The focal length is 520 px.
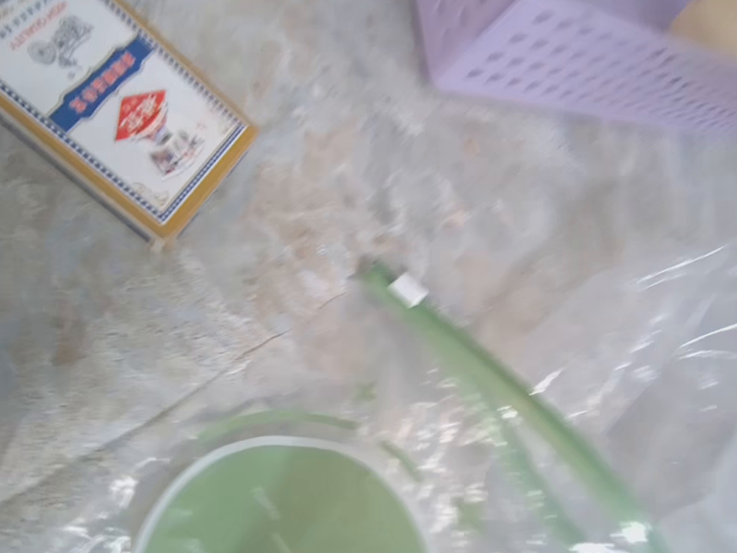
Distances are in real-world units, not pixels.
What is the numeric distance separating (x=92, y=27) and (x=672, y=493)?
1.247 feet

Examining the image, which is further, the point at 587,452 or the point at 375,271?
the point at 587,452

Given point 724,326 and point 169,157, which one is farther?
point 724,326

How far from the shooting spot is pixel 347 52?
25.9cm

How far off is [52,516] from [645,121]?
0.394m

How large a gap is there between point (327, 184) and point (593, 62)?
0.154 m

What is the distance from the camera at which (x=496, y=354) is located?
0.268 metres

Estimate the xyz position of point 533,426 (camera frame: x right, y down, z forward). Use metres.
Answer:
(0.089, 0.076, 0.269)

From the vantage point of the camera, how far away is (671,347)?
342 millimetres

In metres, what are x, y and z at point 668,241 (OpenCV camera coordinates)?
(0.217, -0.023, 0.362)

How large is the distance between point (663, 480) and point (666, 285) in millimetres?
124

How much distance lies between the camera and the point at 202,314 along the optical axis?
0.664 ft

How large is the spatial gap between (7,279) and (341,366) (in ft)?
0.401

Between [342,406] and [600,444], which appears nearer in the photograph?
[342,406]

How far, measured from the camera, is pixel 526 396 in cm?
27.1

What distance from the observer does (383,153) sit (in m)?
0.257

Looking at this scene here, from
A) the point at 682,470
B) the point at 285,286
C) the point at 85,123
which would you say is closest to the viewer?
the point at 85,123

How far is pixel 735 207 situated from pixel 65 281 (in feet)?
1.567

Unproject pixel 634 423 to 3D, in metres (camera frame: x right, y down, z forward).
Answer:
(0.167, 0.087, 0.309)

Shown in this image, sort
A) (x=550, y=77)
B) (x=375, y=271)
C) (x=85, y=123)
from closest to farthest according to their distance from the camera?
1. (x=85, y=123)
2. (x=375, y=271)
3. (x=550, y=77)

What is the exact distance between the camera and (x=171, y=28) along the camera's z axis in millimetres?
220

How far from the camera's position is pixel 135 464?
0.181m

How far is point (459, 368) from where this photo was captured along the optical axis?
254 mm
